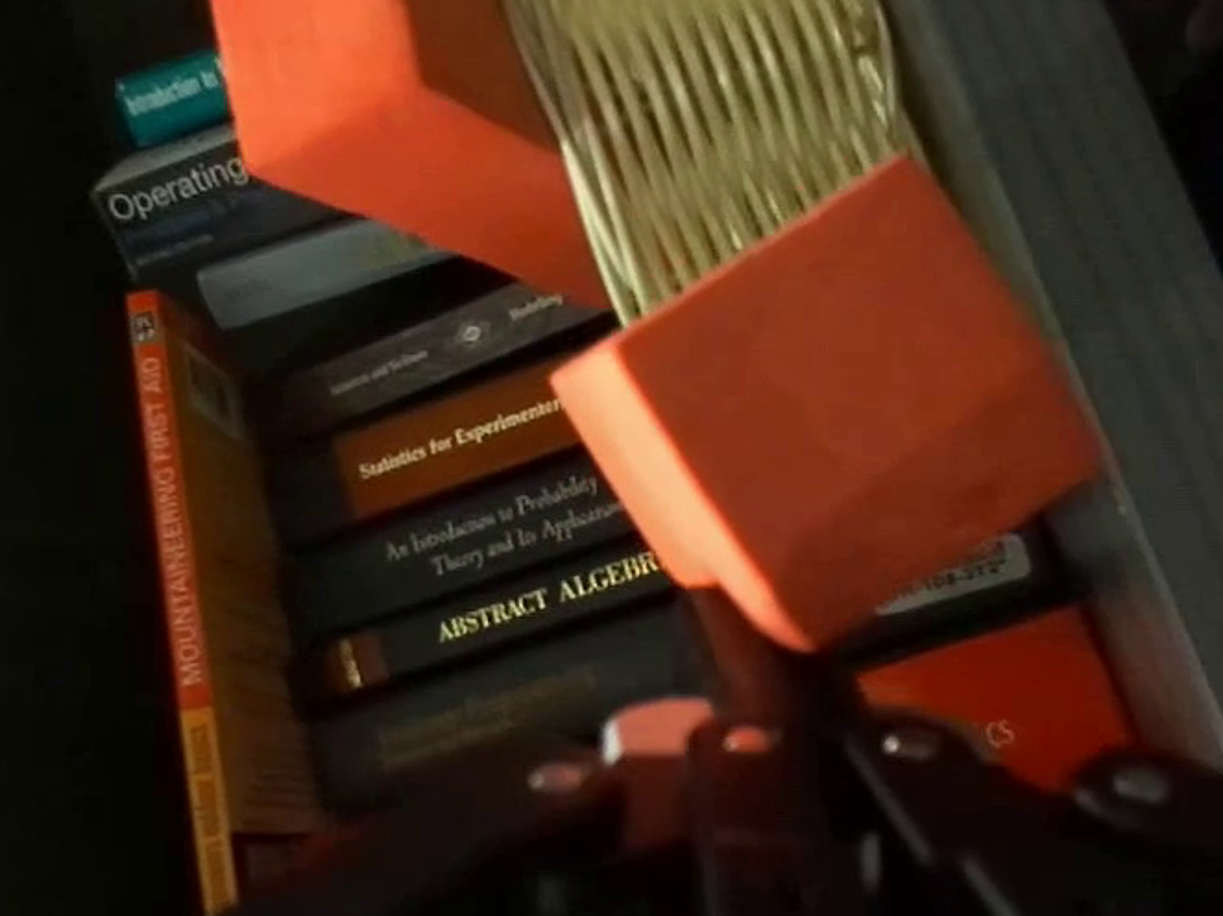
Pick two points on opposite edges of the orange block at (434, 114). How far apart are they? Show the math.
Actual span ≈ 5.0 cm
Opposite edges: (266, 181), (527, 78)
Apparent span = √((527 - 266)² + (181 - 78)²) = 281 px
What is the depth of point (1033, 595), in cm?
37.6
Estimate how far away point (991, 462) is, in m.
0.146
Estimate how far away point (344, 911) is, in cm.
10.0
